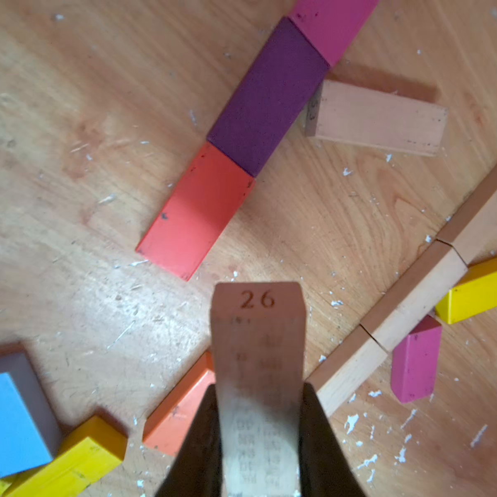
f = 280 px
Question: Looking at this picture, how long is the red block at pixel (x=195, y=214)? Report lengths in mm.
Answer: 60 mm

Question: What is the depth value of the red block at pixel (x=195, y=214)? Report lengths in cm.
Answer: 13.5 cm

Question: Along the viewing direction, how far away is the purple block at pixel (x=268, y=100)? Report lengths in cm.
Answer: 12.8 cm

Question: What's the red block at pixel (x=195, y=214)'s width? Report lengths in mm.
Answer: 29 mm

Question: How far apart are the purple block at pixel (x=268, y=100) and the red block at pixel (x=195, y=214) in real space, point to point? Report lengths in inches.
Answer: 2.4 in

